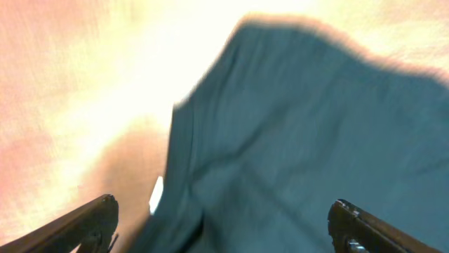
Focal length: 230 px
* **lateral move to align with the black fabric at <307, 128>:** 8.7 cm to the right
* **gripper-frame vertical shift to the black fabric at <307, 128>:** 3.5 cm down
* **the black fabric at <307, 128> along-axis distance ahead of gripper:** 14.5 cm
